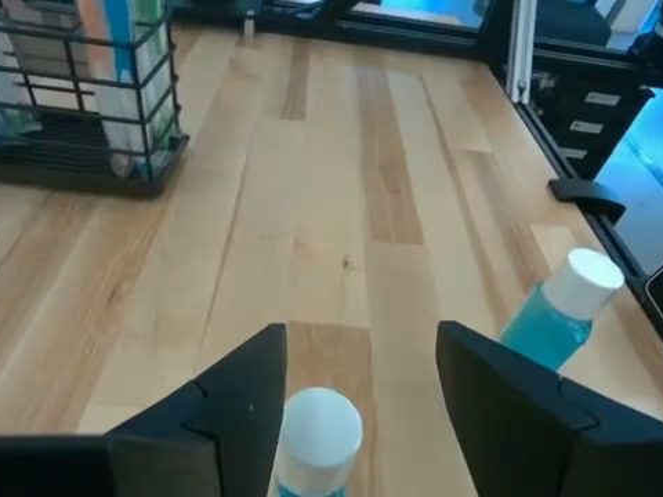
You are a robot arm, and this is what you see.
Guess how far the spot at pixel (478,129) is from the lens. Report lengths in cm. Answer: 44.3 centimetres
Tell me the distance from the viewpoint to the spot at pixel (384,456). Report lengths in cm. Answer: 19.9 centimetres
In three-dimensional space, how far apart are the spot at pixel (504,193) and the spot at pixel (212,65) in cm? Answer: 32.0 centimetres
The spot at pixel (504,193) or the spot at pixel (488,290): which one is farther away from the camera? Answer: the spot at pixel (504,193)
